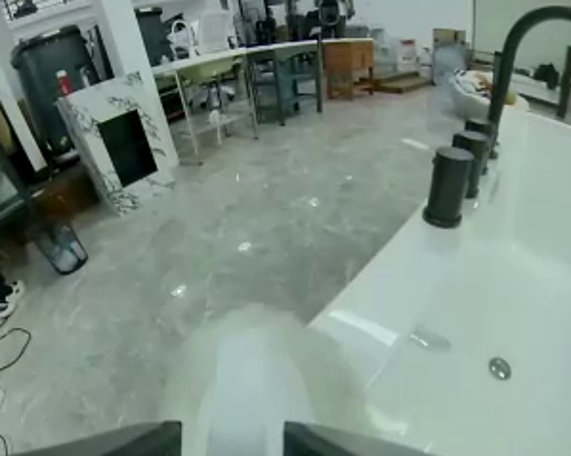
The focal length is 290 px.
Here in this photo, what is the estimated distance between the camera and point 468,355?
0.694 feet

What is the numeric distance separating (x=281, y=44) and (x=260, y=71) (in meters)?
0.36

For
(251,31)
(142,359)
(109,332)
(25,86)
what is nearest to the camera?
(142,359)

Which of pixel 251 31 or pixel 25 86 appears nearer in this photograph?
pixel 25 86

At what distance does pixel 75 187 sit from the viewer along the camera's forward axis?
1802 mm

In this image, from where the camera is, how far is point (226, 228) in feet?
4.70

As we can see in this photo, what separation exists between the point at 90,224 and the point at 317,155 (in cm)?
165.9

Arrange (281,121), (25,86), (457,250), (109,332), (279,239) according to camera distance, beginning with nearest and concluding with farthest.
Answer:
(457,250)
(109,332)
(279,239)
(25,86)
(281,121)

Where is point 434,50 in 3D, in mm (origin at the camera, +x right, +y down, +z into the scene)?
(2507, -2967, 4478)

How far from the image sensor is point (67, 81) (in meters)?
1.48

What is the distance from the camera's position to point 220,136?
259.4cm

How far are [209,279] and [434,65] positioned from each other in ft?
17.74

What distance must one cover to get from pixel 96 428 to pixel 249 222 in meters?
1.12

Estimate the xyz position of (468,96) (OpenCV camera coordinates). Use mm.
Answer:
(1876, -1376, 2775)

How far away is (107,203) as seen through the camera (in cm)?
178.6

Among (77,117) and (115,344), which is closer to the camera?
(115,344)

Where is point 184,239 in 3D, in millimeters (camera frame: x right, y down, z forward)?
(-502, 48, 1387)

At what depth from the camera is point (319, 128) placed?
271.3cm

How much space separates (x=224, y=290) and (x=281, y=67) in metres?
2.65

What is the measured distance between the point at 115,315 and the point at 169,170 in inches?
47.26

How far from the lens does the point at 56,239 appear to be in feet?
3.94

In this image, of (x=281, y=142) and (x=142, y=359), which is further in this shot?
(x=281, y=142)

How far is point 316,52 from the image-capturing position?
2947 millimetres
